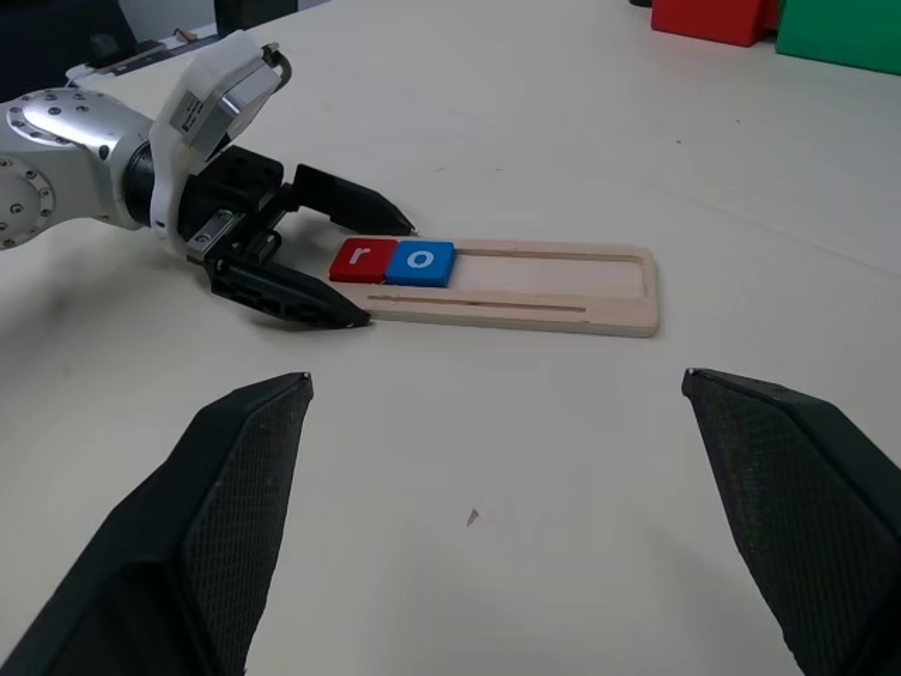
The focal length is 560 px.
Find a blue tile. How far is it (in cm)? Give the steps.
Pixel: (420, 261)
Edges: (391, 261), (453, 265)
Apparent span = √((453 - 391)² + (265 - 261)²) = 62 px
Real span ≈ 3.2 cm
Distance = focal length × real span / apparent span = 560 × 3.2 / 62 = 28.9 cm
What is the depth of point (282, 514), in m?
0.087
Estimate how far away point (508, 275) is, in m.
0.276
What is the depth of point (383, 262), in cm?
28.5
